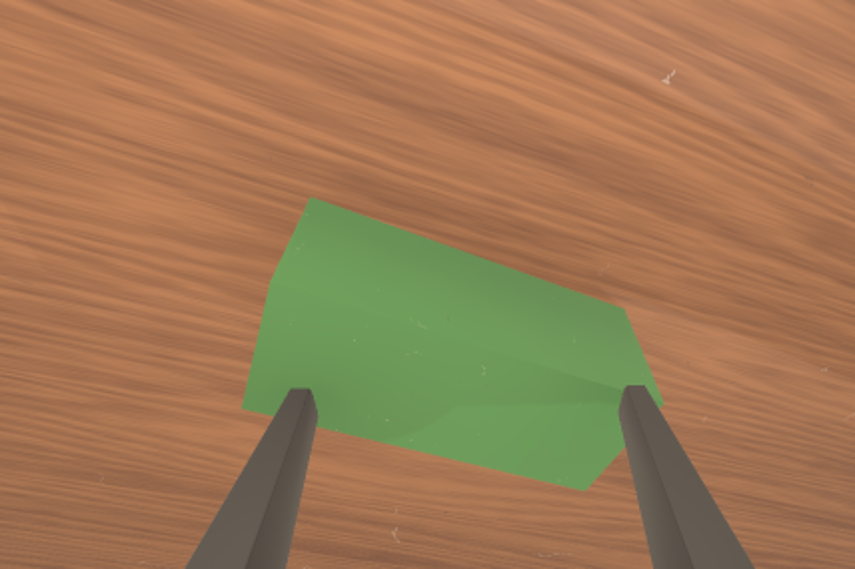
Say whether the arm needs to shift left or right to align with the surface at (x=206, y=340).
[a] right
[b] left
b
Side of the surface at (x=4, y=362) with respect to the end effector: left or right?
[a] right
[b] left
b
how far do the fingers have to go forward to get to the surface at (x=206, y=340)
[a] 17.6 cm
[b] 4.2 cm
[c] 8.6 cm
b
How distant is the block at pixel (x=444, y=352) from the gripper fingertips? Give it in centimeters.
1.6 cm
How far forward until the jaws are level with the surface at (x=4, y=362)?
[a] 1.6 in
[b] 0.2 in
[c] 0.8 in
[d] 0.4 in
a
